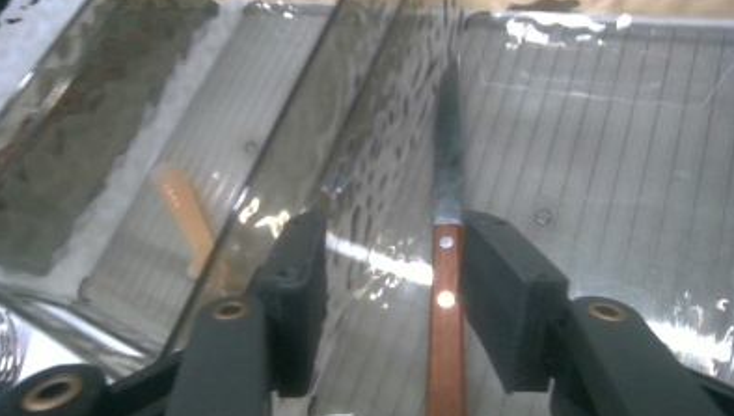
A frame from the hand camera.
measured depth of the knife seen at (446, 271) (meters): 0.182
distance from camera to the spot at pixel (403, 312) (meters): 0.193
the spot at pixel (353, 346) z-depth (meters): 0.192
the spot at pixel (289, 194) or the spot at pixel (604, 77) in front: spot at pixel (289, 194)
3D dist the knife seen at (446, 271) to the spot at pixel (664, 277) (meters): 0.091
